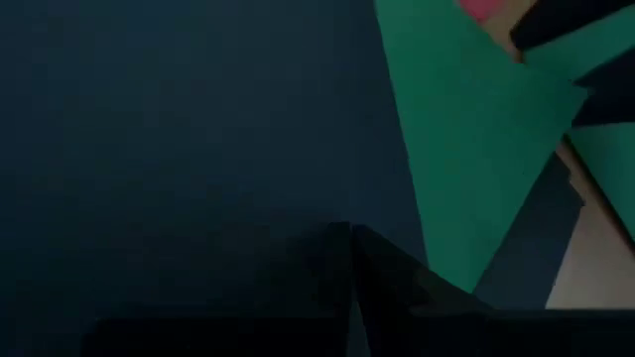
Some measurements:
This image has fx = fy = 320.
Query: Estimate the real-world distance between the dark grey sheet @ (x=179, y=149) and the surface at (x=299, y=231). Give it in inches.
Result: 1.8 in
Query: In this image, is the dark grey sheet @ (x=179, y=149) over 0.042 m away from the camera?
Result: Yes
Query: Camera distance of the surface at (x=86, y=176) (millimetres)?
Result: 87 mm
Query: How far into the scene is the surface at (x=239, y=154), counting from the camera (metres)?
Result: 0.106 m
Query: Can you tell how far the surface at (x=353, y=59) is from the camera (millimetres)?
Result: 132 mm
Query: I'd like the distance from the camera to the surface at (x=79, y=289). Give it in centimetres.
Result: 8.3 cm
